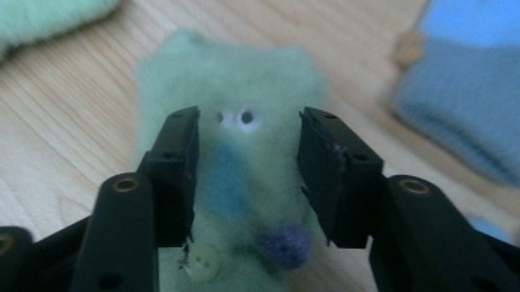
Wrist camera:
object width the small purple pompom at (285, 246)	1.6 cm
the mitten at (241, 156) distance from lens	10.7 cm
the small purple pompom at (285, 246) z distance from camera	10.2 cm
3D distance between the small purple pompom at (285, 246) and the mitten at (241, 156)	3.2 cm
